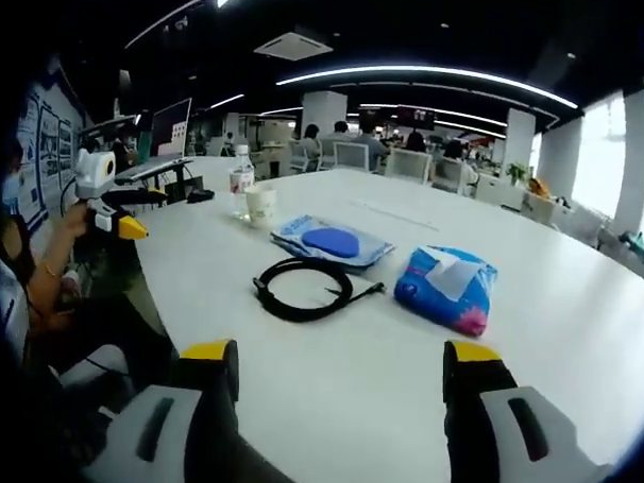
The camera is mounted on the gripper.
Query: Can you tell how far the tissue pack seen at (446, 288) is from the camera?
1. 232 mm 2. 126 mm
Result: 1.
Query: Please give distance of the bottle seen at (241, 182) from the tissue pack seen at (446, 288).
1. 467 mm 2. 964 mm 3. 1989 mm 4. 4103 mm
Result: 1.
Query: How far does pixel (295, 132) sit from pixel (349, 363)?
1. 3292 mm 2. 5835 mm
Result: 2.
Query: How far from the camera would you say the bottle seen at (241, 182) is?
1. 491 mm 2. 228 mm
Result: 1.
Query: how far apart pixel (368, 348) and pixel (393, 265)
1. 117 mm 2. 183 mm 3. 75 mm
Result: 2.
Query: Is pixel (393, 265) more remote from the camera than pixel (297, 56)?
1. Yes 2. No
Result: 2.
Query: hey which is further back, pixel (368, 348) or pixel (484, 140)
1. pixel (484, 140) 2. pixel (368, 348)
Result: 1.
Query: So how far away from us is pixel (226, 124) in this picture?
1. 4711 mm 2. 8279 mm 3. 2680 mm 4. 14551 mm
Result: 1.
